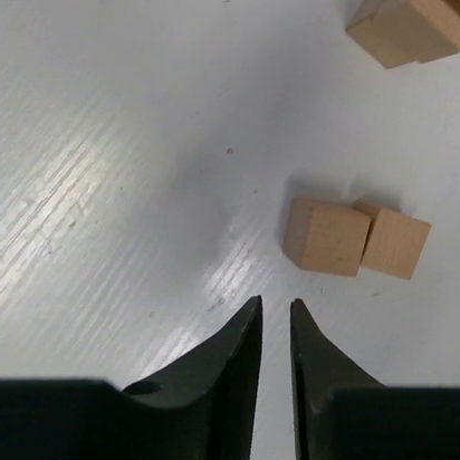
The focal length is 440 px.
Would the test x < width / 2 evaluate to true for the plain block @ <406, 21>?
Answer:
no
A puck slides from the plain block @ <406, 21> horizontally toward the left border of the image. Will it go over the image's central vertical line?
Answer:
yes
